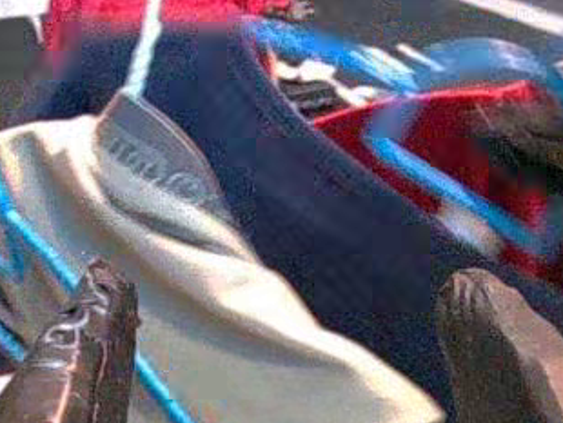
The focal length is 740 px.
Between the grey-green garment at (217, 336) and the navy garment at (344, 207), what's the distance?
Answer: 2.5 inches
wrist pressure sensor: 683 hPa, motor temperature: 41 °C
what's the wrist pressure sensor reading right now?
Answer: the wrist pressure sensor reads 683 hPa.
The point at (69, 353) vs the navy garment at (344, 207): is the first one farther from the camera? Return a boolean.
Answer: False
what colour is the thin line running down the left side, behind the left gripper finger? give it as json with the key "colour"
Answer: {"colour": "blue"}
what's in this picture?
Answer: a blurry close-up of some rumpled fabric items in different colours, with thin cord-like or wire-like pieces around them and two dark gripper fingers at the bottom.
